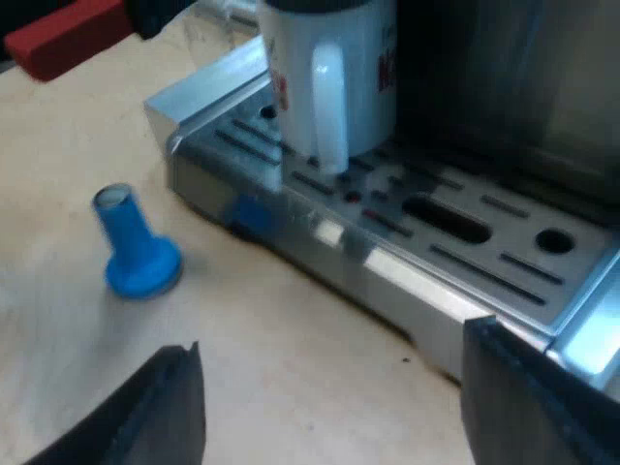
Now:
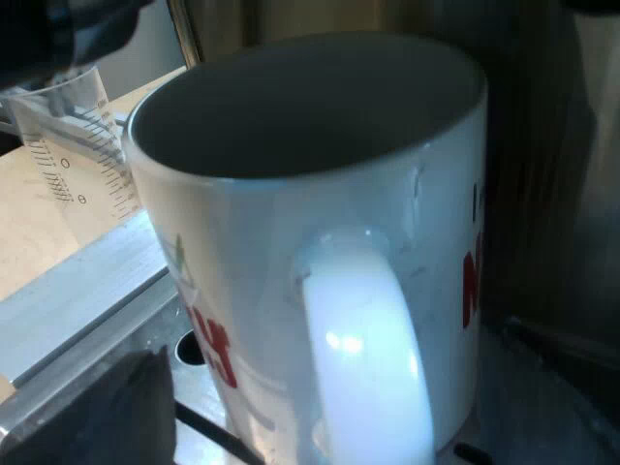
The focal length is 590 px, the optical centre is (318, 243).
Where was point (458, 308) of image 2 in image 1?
[365, 85]
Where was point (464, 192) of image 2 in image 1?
[365, 35]
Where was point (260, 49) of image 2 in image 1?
out of view
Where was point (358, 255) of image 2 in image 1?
[320, 51]
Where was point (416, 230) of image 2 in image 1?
[344, 47]
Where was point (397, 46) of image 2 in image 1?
out of view
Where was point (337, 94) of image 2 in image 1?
out of view
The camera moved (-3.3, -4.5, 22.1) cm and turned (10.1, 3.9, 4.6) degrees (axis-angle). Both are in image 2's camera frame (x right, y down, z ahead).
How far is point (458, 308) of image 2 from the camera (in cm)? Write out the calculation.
In image 1: (365, 85)
Lens distortion: small
Corrected for the turn = (365, 85) rotated by (-10.1, -3.9, -4.6) degrees = (316, 191)
Disparity in x = 316 - 458 = -142 px
Pixels from centre = 316 - 318 = -2 px
Depth = (focal length × move right - pixels from centre × move ahead) / disparity = (590 × (-3.3) - (-2) × 22.1) / (-142) = (-1947 - (-44.2)) / (-142) = -1902.8 / (-142) = 13.4 cm
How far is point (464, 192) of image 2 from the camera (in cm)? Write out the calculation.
In image 1: (365, 35)
Lens distortion: small
Corrected for the turn = (365, 35) rotated by (-10.1, -3.9, -4.6) degrees = (312, 145)
Disparity in x = 312 - 464 = -152 px
Pixels from centre = 312 - 318 = -6 px
Depth = (focal length × move right - pixels from centre × move ahead) / disparity = (590 × (-3.3) - (-6) × 22.1) / (-152) = (-1947 - (-132.6)) / (-152) = -1814.4 / (-152) = 11.9 cm
